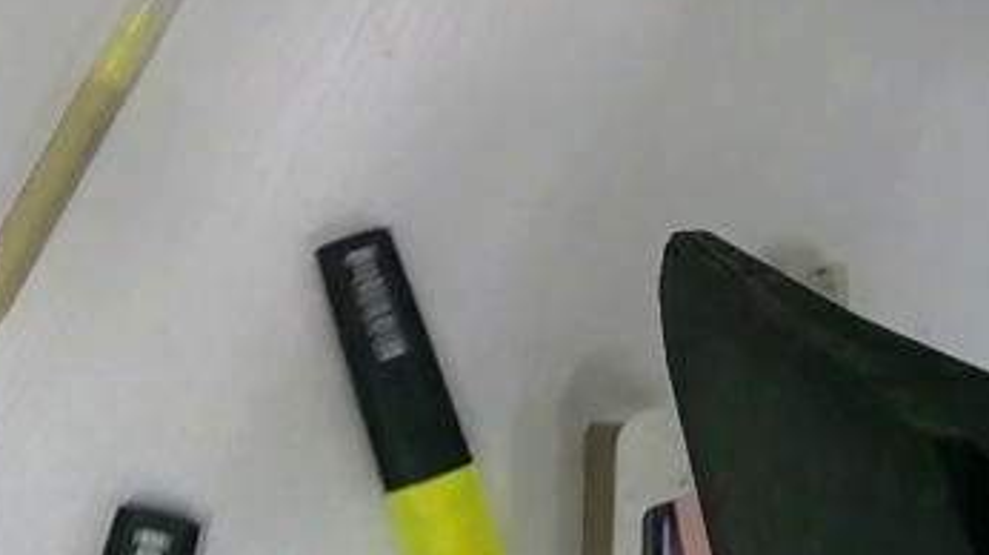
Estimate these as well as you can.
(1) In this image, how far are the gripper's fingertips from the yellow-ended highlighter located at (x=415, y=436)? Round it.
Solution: approx 0.18 m
